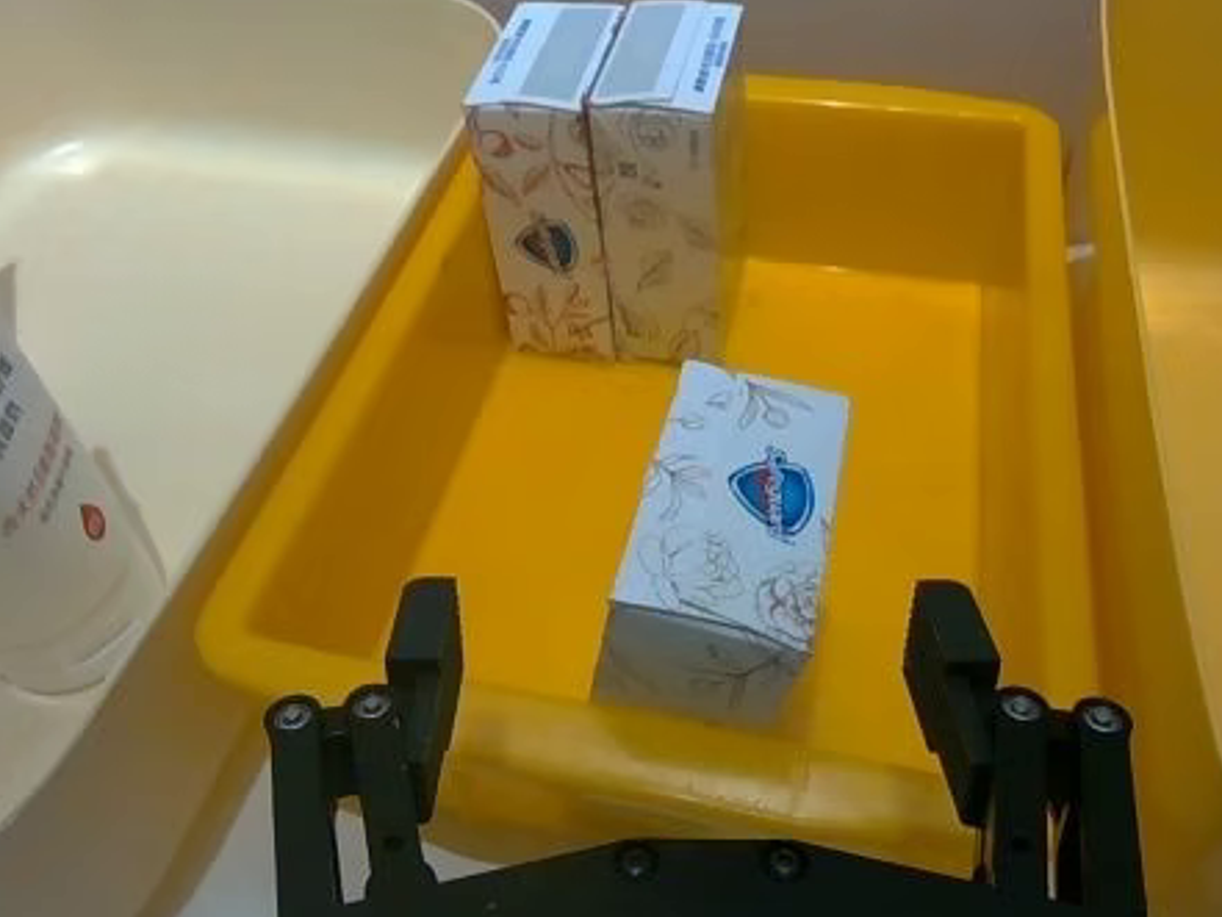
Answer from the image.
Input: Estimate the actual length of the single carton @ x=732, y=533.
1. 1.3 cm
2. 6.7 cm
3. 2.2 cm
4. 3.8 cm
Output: 2.
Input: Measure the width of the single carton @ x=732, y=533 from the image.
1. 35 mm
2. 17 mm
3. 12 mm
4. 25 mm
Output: 1.
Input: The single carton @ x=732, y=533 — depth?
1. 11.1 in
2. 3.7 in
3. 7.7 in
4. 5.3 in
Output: 3.
